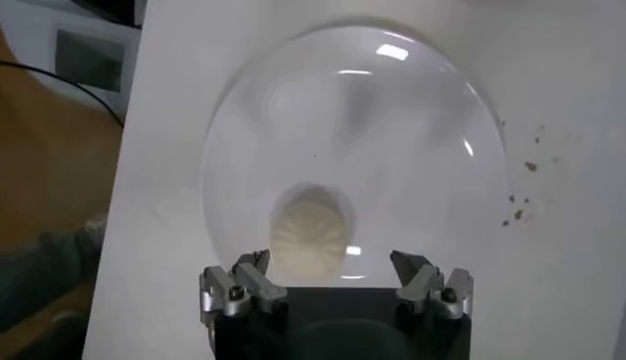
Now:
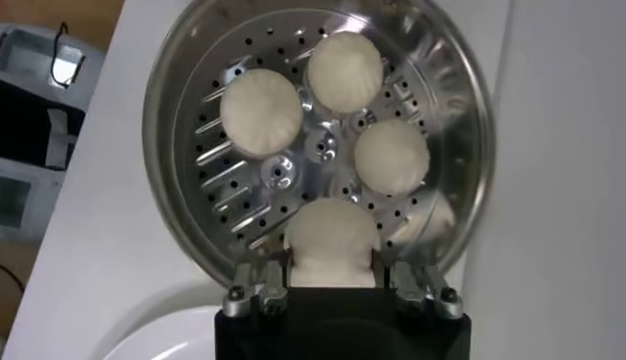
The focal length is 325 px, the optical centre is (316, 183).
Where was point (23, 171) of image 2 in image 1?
[115, 32]
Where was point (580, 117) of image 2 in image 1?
out of view
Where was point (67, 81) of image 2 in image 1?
out of view
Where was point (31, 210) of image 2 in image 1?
[128, 77]
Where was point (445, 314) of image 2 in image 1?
on the gripper
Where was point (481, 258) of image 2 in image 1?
out of view
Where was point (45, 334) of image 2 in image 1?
[168, 74]
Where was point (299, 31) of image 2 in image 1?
out of view
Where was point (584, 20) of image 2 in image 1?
out of view
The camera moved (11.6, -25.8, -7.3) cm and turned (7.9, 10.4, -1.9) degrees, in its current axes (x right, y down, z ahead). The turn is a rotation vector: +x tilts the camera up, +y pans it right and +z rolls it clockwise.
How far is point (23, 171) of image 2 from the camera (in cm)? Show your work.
In image 1: (115, 32)
Lens distortion: small
Without the rotation = (115, 32) rotated by (-7.9, -10.4, 1.9) degrees = (43, 59)
Disparity in y = 59 - 171 = -112 px
Pixels from centre = 59 - 183 = -124 px
Depth = (focal length × move down - pixels from centre × move ahead) / disparity = (325 × (-25.8) - (-124) × (-7.3)) / (-112) = (-8385 - 905.2) / (-112) = -9290.2 / (-112) = 82.9 cm
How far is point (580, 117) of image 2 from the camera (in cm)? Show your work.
In image 1: out of view, so can't triangulate
Depth ≈ 60.1 cm
